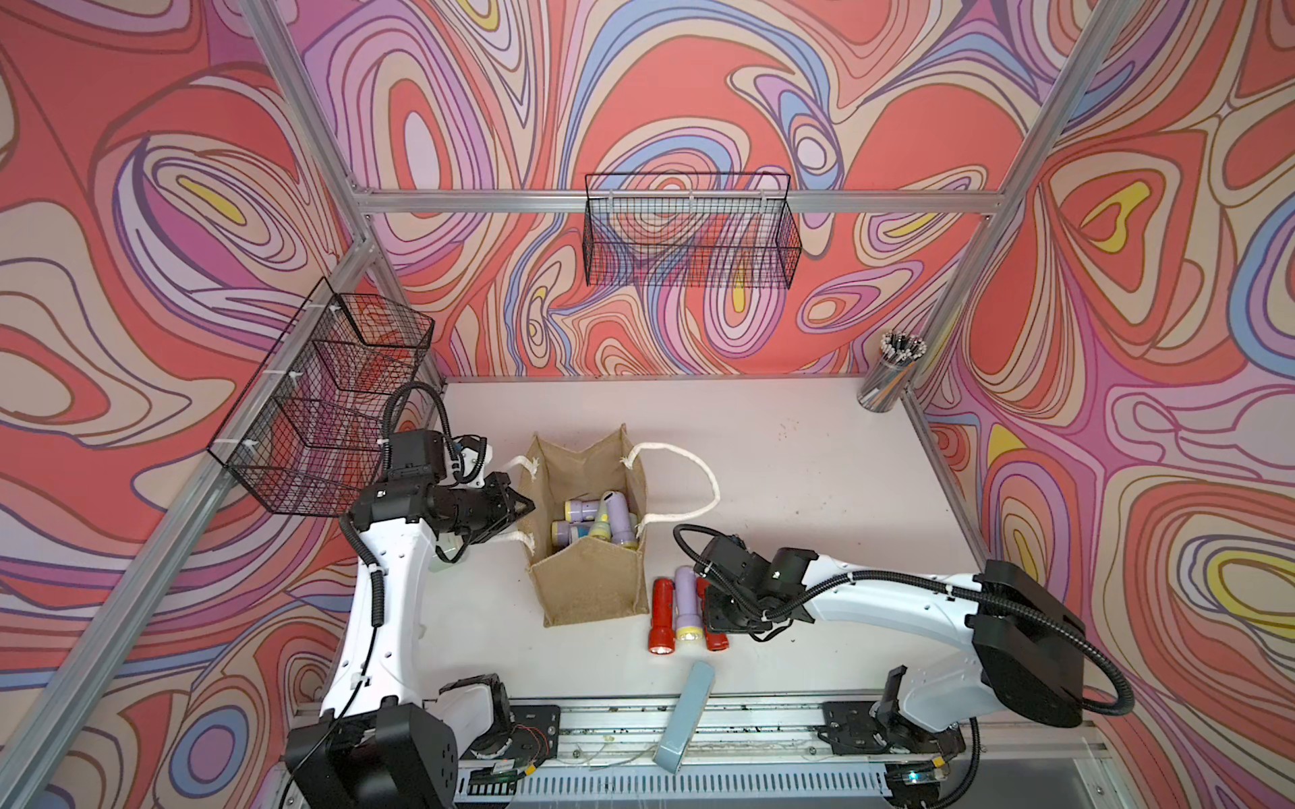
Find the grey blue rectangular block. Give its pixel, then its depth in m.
(670, 755), 0.697 m
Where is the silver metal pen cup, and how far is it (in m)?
(900, 352), 1.031 m
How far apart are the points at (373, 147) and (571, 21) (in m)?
0.40
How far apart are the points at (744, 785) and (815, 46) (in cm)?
111.3
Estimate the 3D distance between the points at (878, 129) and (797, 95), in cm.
15.7
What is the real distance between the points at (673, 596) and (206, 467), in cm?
68.9
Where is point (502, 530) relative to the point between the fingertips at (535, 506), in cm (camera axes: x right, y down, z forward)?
-3.0, 2.3, -6.8
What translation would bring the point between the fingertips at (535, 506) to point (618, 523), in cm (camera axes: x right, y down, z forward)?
12.1, 4.4, 9.1
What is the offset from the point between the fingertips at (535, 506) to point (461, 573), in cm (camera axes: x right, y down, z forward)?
-17.5, 14.9, 15.7
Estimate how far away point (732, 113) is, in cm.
82.5
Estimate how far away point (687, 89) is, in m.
0.80
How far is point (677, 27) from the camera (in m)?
0.73
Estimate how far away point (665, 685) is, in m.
0.79
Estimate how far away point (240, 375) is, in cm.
66.0
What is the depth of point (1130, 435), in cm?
68.5
